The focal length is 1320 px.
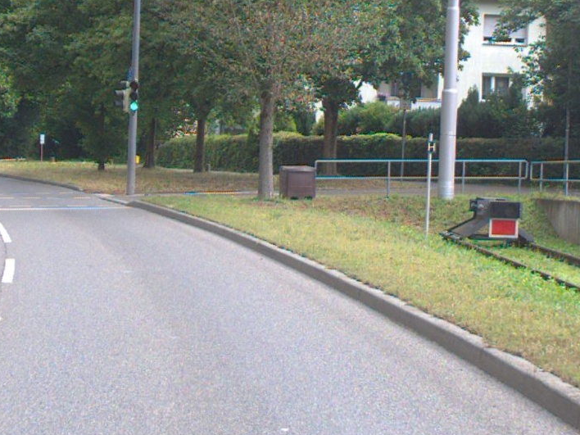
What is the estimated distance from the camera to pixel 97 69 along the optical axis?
4411cm

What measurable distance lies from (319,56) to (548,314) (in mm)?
20635

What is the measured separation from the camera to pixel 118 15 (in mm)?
47735

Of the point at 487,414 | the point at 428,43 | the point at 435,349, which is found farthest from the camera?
the point at 428,43

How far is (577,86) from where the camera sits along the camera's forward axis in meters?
40.0

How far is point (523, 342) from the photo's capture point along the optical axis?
30.3 feet

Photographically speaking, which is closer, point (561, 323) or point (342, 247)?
point (561, 323)

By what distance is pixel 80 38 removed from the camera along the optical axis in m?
45.1

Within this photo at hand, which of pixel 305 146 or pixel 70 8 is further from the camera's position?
pixel 305 146

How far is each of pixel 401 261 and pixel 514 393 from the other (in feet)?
22.4

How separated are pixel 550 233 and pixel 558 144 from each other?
37.6ft

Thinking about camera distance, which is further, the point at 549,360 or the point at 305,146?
the point at 305,146

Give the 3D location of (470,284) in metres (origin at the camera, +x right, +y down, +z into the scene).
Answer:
(1.74, 0.61, 12.86)

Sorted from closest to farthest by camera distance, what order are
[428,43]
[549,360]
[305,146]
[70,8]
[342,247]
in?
1. [549,360]
2. [342,247]
3. [428,43]
4. [70,8]
5. [305,146]

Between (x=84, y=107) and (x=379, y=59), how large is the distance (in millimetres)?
16255

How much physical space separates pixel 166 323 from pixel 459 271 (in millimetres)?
4196

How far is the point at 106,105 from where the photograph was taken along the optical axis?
43.9 metres

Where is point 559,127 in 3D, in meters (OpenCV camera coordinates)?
(8.91, -2.85, 44.13)

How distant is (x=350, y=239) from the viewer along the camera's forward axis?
736 inches

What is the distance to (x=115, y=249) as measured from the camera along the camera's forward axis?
1941 centimetres

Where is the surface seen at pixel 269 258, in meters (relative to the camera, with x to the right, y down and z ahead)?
(-0.29, 0.53, 18.07)

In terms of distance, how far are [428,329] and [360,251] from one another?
5.52 m

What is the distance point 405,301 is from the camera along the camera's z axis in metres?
12.0
